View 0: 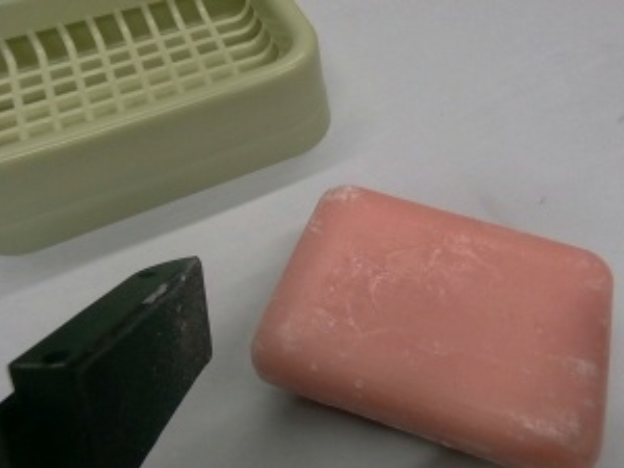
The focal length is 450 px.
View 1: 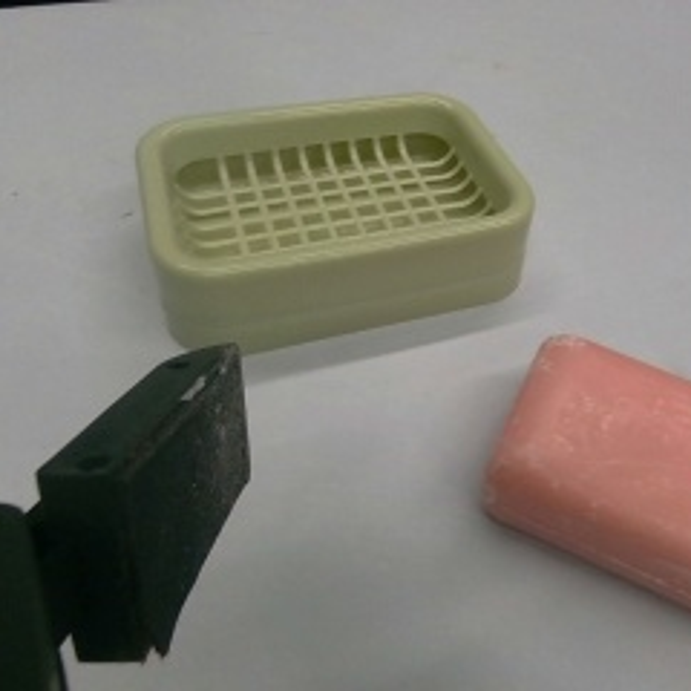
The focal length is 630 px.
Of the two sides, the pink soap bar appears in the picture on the right.
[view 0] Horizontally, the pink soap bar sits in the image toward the right.
